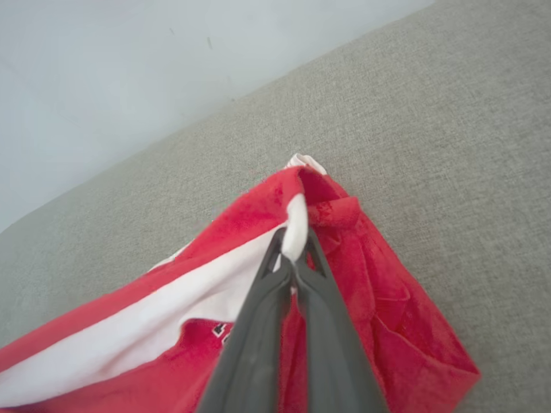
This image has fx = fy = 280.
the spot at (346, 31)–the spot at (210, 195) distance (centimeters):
31.7
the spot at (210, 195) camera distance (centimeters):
21.5
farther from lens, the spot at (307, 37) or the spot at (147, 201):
spot at (307, 37)
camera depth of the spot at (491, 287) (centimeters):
10.5
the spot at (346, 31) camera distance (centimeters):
37.2
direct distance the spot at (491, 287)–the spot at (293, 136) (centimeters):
15.1
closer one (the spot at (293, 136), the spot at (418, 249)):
spot at (418, 249)
